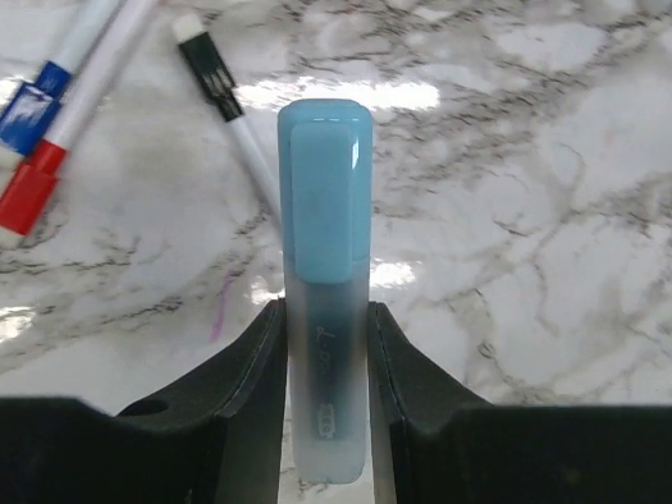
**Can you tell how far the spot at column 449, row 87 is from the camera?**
I'd say 244 mm.

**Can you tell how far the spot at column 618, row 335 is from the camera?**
I'd say 323 mm.

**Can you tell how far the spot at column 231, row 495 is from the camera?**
I'd say 72 mm.

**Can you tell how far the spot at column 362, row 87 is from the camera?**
I'd say 228 mm.

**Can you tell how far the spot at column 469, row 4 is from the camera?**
I'd say 240 mm.

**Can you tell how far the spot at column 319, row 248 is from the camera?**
I'd say 127 mm.

